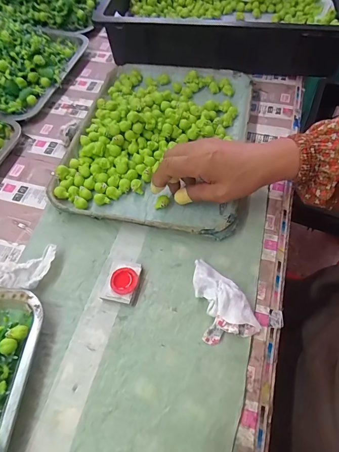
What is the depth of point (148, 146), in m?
0.445
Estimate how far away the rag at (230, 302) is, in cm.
33.8
